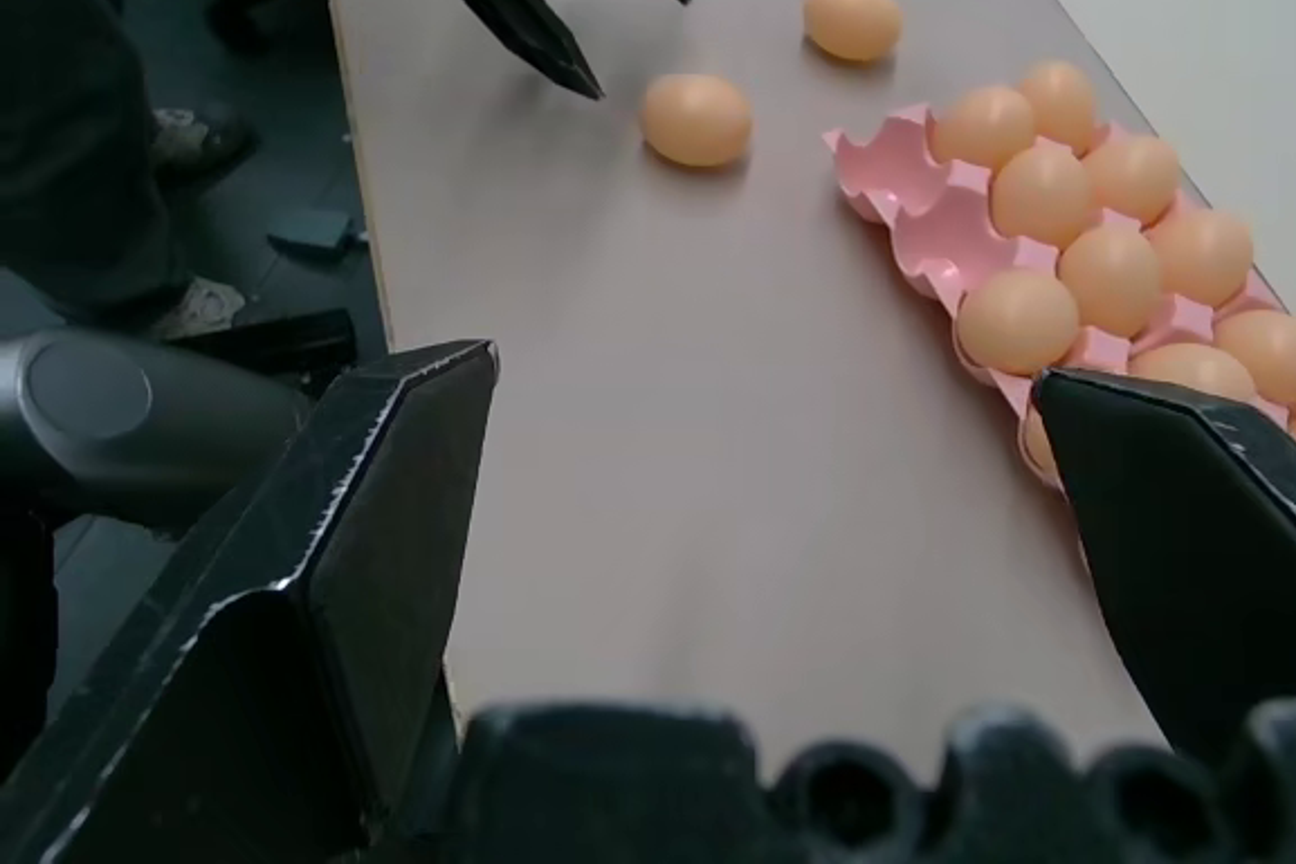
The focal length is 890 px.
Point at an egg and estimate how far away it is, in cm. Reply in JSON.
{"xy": [850, 12], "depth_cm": 42.1}
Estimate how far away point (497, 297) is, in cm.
34.0
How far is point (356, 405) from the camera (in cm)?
7.2
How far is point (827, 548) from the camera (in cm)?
31.0
